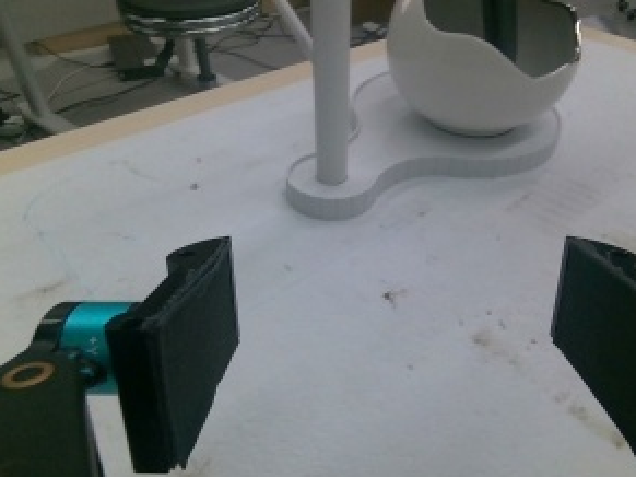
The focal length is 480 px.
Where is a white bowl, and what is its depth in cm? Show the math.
Position in the image: (477, 92)
Edges: (390, 67), (575, 67)
Apparent size = 575 - 390 = 185 px
True size ≈ 12.1 cm
Depth = focal length × true size / apparent size = 480 × 12.1 / 185 = 31.4 cm
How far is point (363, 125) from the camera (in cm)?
35.6
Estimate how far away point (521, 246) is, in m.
0.281
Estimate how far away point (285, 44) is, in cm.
218.8
